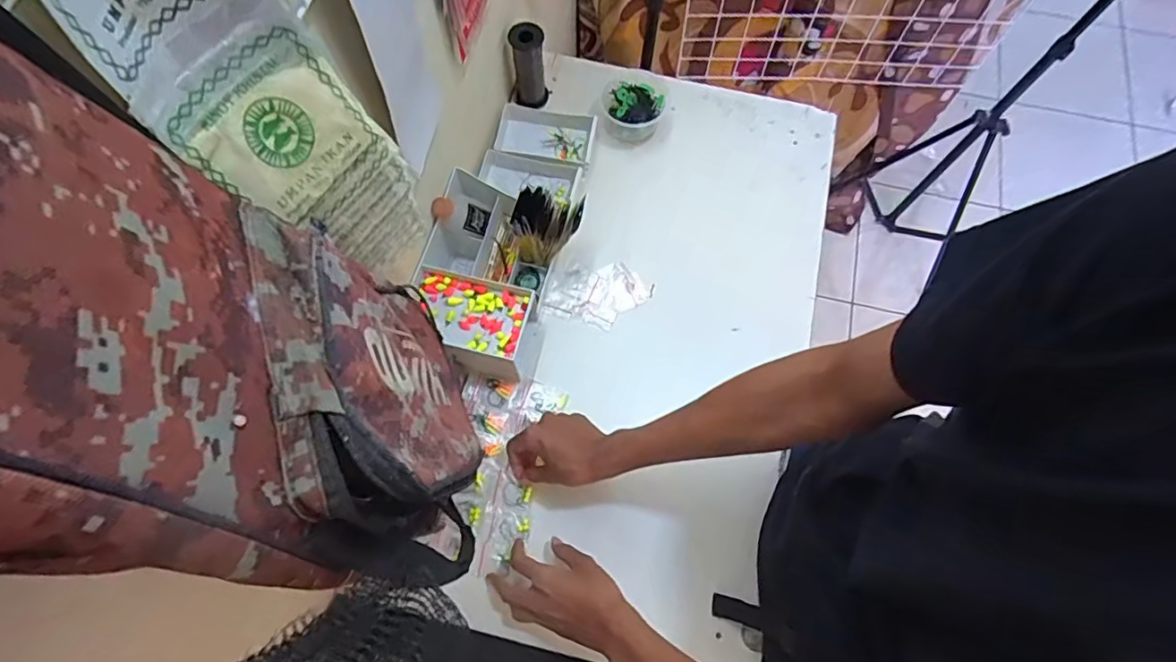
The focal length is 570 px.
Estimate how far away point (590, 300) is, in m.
0.757
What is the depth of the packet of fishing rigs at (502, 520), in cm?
66.6
